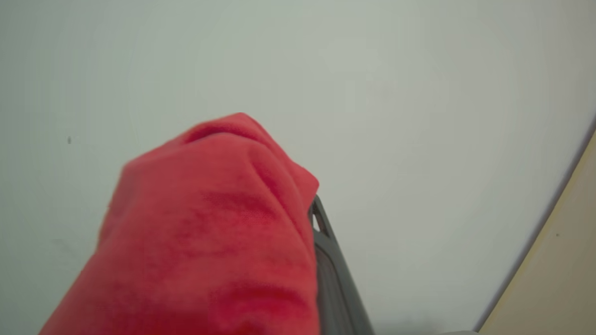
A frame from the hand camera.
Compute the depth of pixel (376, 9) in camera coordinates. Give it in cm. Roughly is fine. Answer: 39 centimeters
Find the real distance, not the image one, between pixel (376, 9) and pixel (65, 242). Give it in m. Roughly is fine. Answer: 0.58 meters
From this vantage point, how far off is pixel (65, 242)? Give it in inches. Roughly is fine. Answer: 13 inches
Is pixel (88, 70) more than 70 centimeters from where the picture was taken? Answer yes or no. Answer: No
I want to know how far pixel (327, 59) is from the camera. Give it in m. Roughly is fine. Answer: 0.40 meters
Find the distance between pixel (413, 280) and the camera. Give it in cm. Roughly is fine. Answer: 59 centimeters
